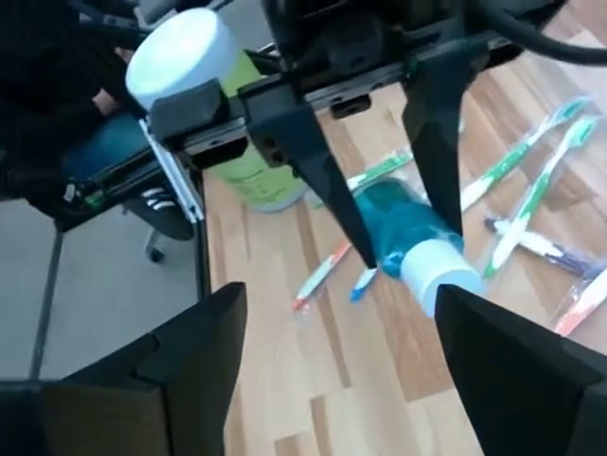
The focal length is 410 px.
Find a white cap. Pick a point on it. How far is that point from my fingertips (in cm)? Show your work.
Where the fingertips would meet: pixel (342, 299), depth ≈ 10.9 cm
White cap: pixel (435, 266), depth ≈ 14.1 cm
Ahead = object depth − fingertip depth = 14.1 − 10.9 = 3.2 cm
Right of the fingertips ≈ 3.5 cm
Down from the fingertips ≈ -0.6 cm
Distance = √(ahead² + right² + down²) = √(3.2² + 3.5² + (-0.6)²) = 4.8 cm
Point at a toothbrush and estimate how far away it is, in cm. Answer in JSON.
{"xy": [582, 128], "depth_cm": 38.0}
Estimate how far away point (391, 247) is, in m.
0.16
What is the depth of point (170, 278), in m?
1.74
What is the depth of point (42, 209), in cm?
64.5
